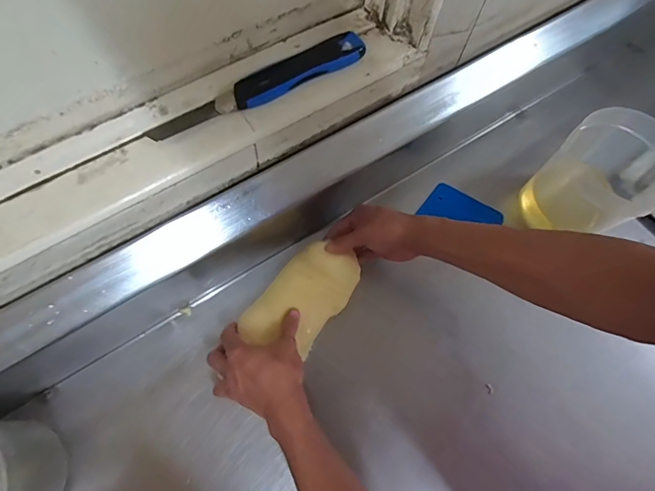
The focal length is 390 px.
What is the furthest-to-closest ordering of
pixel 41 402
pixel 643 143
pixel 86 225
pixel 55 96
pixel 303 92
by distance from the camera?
1. pixel 643 143
2. pixel 41 402
3. pixel 303 92
4. pixel 86 225
5. pixel 55 96

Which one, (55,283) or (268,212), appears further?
(268,212)

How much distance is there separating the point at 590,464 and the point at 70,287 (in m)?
0.656

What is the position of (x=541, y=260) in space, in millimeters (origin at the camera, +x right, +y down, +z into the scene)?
(206, 15, 378)

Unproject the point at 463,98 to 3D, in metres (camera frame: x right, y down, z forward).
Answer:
(0.183, -0.199, 0.531)

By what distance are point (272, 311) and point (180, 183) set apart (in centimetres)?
20.0

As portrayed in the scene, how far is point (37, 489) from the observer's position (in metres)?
0.423

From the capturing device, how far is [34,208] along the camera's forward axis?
1.136 ft

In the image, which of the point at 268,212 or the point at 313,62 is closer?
the point at 313,62

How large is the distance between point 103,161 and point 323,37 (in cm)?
25.6

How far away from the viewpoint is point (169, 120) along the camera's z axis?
1.249 feet

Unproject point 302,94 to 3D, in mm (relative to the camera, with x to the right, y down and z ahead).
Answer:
(-26, -155, 402)

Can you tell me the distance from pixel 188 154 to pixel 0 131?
0.143 m

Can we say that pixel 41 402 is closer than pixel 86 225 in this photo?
No

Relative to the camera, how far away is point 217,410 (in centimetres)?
48.9

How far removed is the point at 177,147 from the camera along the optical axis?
0.372 m

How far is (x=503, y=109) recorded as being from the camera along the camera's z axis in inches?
26.90

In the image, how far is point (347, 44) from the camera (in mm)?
411

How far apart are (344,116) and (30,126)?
0.983 feet

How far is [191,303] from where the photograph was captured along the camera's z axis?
20.81 inches

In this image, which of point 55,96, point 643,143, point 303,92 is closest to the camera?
point 55,96

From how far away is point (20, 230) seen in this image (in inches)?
13.34

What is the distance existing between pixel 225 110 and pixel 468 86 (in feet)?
1.099
